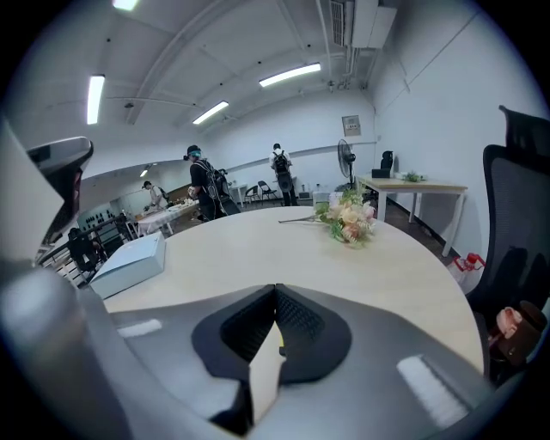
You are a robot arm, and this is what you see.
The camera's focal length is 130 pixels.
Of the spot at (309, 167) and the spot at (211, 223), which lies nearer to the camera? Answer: spot at (211, 223)
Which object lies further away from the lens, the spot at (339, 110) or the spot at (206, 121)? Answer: spot at (206, 121)
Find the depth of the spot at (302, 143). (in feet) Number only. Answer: 11.7
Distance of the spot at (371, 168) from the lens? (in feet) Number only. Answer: 10.3
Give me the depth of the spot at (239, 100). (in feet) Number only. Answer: 9.6
